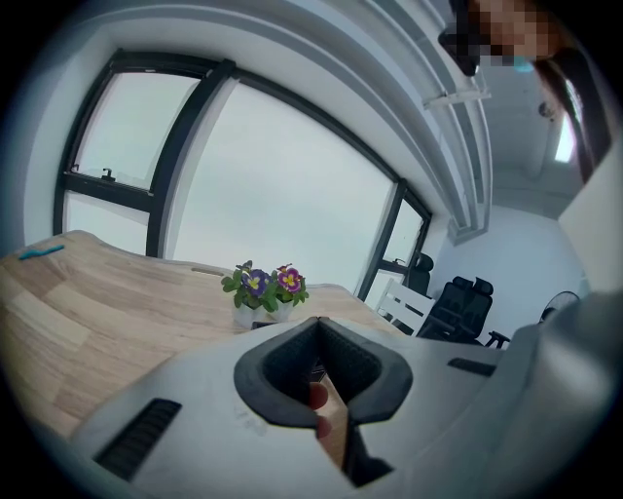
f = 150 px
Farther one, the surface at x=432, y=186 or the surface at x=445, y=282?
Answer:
The surface at x=445, y=282
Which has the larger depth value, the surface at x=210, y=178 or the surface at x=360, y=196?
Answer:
The surface at x=360, y=196
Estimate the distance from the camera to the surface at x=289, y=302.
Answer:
35.4cm
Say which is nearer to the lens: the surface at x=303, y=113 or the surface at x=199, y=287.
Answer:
The surface at x=199, y=287
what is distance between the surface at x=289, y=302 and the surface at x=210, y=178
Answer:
78.4cm
